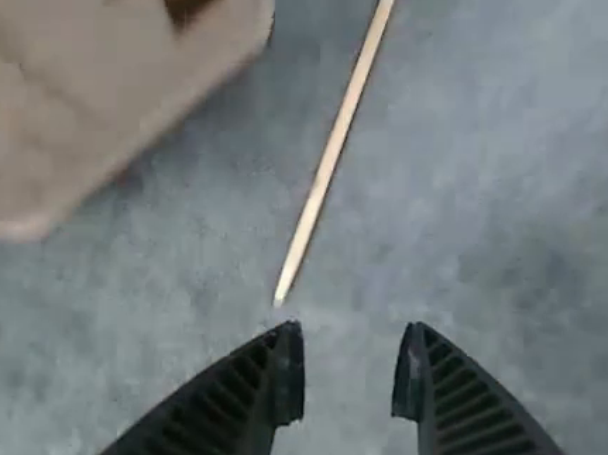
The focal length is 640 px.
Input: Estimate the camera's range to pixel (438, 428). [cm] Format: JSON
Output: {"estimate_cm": 10.0}
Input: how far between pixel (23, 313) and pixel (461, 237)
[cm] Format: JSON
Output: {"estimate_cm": 17.6}
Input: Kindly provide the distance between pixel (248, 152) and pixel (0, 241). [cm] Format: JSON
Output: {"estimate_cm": 10.1}
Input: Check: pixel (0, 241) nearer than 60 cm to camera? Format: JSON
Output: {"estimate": true}
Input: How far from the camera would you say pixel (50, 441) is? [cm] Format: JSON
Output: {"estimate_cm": 25.3}
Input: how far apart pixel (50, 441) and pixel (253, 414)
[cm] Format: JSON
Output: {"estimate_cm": 17.9}
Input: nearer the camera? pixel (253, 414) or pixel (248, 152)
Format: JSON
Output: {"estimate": "pixel (253, 414)"}
